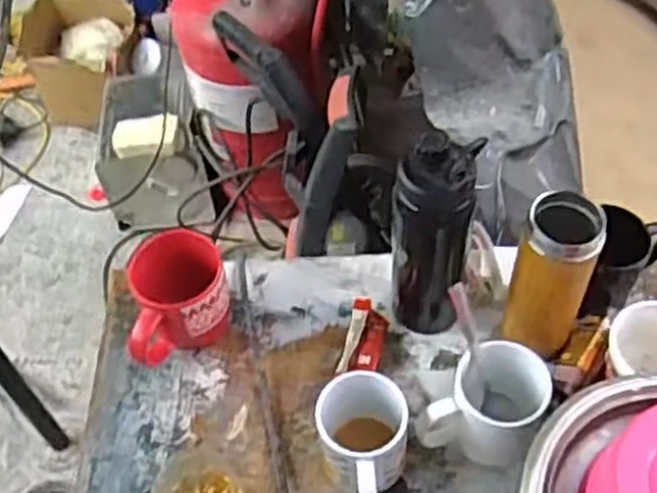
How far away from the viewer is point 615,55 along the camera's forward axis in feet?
7.537

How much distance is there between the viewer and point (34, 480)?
5.038ft

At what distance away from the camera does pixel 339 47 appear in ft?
5.314

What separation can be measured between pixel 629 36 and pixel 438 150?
6.168ft

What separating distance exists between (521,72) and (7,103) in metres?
1.637

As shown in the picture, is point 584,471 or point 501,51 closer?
point 584,471

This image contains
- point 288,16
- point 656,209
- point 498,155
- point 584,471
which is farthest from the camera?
point 656,209

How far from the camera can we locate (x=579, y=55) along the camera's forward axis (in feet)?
7.906

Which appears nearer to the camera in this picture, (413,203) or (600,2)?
(413,203)

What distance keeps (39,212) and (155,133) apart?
49.9 centimetres

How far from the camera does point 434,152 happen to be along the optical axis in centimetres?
65.7

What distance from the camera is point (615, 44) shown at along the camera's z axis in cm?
231.4

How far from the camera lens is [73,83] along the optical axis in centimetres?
209.1

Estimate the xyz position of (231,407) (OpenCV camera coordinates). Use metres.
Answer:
(-0.099, 0.163, 0.804)

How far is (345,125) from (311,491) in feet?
1.780

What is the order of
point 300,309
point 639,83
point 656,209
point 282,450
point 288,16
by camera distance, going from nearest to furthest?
point 282,450 → point 300,309 → point 288,16 → point 656,209 → point 639,83

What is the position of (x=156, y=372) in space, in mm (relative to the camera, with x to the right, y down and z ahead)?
(-179, 131, 828)

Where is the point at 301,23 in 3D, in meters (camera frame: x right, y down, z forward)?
(-0.051, -0.420, 1.486)

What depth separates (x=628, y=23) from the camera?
7.517ft

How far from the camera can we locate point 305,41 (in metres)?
1.505

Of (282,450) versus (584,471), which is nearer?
(584,471)

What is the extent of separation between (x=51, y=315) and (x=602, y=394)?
1443mm

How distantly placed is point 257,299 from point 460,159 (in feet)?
1.051
